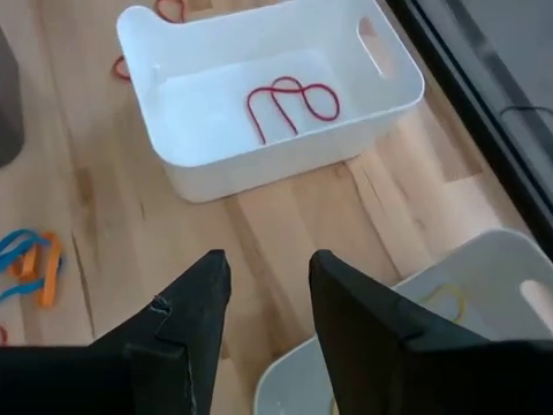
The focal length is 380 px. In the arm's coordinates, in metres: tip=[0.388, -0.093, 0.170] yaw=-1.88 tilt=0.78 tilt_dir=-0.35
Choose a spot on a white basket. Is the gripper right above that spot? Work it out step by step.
White basket: at (198, 62)
Going straight down, the gripper lands at: (244, 330)
Gap right in the image: about -0.043 m
Gap up in the image: about 0.223 m
Image right, in the arm's axes = (cos(yaw), sin(yaw)) = (cos(-1.88), sin(-1.88)) = (-0.304, -0.953)
Image up, in the arm's axes = (-sin(yaw), cos(yaw)) = (0.953, -0.304)
Move = gap right * image right + gap up * image up = -0.043 * (-0.304, -0.953) + 0.223 * (0.953, -0.304) = (0.226, -0.027) m
Goal = tip + move = (0.388, -0.093) + (0.226, -0.027) = (0.614, -0.120) m
Length of the move = sqrt(0.226^2 + (-0.027)^2) = 0.228 m
Lined up (within 0.02 m)? 0.228 >= 0.02, so no
